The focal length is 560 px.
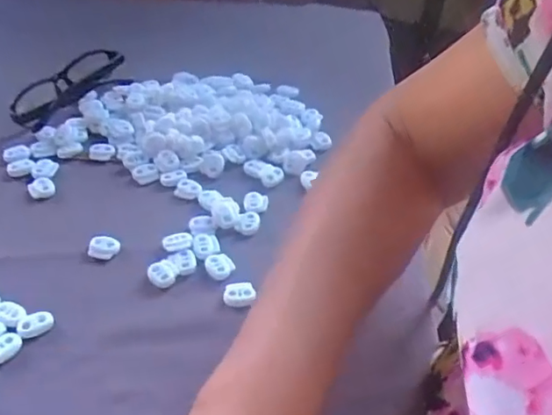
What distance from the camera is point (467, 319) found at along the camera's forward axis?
0.726 feet

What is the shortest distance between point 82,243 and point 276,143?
0.187 m

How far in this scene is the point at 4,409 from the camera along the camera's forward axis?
0.325 metres

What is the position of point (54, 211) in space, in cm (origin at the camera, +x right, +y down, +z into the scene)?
(-17.5, 0.3, 44.5)

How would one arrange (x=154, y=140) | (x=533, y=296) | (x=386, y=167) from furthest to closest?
(x=154, y=140), (x=386, y=167), (x=533, y=296)

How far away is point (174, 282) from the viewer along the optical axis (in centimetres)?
39.5

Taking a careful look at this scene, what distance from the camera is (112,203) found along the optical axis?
17.77 inches

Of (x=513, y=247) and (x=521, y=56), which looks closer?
(x=513, y=247)

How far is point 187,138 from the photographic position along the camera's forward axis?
1.614 feet

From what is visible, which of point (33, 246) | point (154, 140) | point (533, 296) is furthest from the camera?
point (154, 140)

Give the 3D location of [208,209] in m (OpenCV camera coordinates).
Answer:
(-0.054, 0.001, 0.447)

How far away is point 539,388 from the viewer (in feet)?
0.629

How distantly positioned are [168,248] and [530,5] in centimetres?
27.9

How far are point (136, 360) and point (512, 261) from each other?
0.237 m

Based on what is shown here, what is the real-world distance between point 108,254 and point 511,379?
300mm

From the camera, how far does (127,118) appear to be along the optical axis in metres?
0.527

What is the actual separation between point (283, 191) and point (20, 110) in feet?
0.819

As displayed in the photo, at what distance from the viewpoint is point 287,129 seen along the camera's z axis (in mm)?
515

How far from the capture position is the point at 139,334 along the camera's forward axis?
1.193ft

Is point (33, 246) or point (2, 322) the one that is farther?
point (33, 246)

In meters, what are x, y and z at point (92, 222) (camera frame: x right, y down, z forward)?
(-0.142, 0.011, 0.434)
